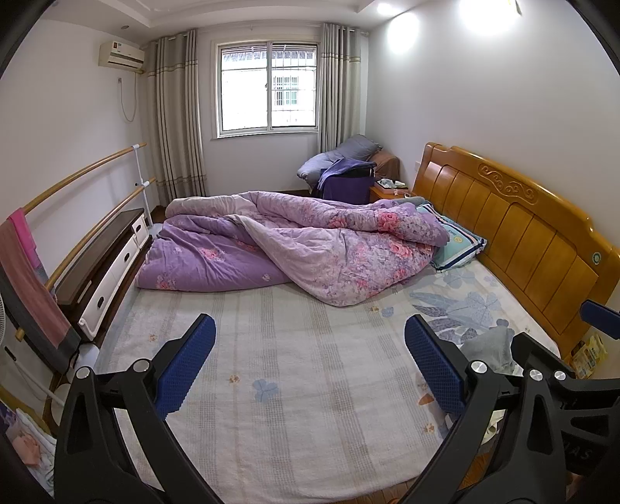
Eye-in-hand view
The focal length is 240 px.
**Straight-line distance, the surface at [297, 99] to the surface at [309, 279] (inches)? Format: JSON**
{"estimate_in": 109.5}

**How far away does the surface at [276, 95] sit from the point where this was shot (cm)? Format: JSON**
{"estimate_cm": 267.0}

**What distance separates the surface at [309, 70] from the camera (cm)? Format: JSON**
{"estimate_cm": 255.1}

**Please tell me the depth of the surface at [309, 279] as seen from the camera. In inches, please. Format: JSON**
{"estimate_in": 40.3}

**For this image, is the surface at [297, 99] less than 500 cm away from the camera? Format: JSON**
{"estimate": true}

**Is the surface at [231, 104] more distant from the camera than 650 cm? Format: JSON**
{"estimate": false}

